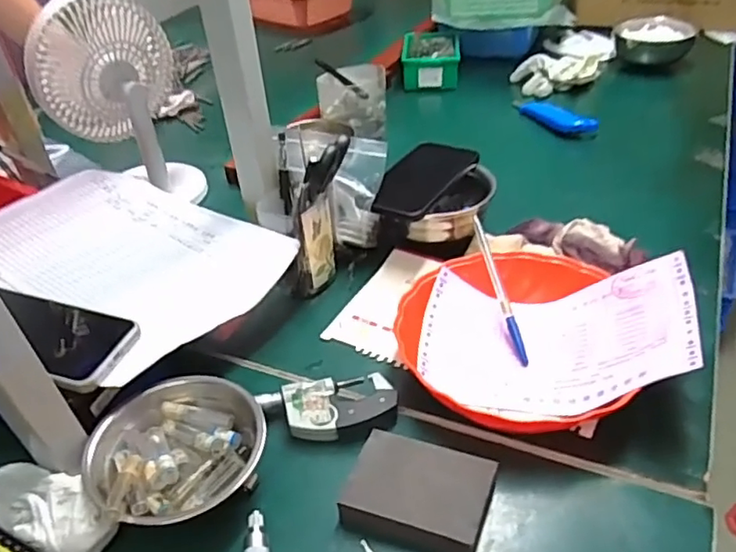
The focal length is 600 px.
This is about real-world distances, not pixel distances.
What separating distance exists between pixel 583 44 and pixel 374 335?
0.970 meters

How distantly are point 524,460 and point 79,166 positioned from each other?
33.68 inches

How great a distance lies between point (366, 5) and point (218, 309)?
183.0cm

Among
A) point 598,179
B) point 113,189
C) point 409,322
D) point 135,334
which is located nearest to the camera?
point 135,334

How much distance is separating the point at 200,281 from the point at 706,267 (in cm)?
52.8

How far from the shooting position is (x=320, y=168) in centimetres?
55.4

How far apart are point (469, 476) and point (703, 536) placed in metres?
0.163

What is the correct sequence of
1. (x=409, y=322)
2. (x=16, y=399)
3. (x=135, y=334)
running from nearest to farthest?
(x=16, y=399)
(x=135, y=334)
(x=409, y=322)

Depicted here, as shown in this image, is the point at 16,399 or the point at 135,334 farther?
the point at 135,334

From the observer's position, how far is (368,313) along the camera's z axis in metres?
0.600

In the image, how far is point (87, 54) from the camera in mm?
718

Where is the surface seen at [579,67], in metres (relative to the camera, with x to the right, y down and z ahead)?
(0.356, -0.344, 1.064)

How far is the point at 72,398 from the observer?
1.404 feet

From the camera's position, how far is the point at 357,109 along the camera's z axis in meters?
0.902

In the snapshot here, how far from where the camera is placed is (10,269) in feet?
1.835

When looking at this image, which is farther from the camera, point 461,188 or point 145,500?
point 461,188

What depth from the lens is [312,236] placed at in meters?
0.598

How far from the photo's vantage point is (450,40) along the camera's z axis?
46.51 inches

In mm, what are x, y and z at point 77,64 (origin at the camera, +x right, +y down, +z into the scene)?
(-329, -234, 719)

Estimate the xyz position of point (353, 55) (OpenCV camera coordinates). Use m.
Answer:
(-0.046, -0.708, 2.075)

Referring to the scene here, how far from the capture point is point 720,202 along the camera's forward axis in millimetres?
745

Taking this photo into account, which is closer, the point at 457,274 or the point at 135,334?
the point at 135,334

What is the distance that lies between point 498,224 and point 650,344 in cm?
39.8
